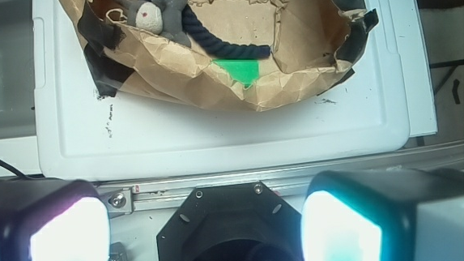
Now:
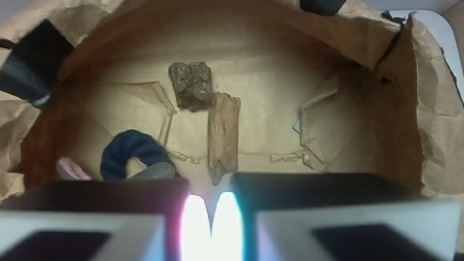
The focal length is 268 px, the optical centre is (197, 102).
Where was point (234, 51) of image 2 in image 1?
out of view
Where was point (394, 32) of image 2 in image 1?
out of view
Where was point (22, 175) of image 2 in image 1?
out of view
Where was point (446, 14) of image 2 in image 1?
out of view
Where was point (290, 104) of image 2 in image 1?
out of view
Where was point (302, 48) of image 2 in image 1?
out of view
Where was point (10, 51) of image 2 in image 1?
out of view
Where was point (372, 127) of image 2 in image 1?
out of view
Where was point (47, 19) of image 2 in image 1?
out of view
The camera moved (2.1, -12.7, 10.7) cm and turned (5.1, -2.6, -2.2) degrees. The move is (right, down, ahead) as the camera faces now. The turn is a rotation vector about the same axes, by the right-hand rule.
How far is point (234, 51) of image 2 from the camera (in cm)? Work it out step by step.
Match in image 1: out of view, so can't triangulate
Depth ≈ 20.7 cm
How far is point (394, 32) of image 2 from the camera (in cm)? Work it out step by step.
Match in image 1: out of view, so can't triangulate
Depth ≈ 10.8 cm
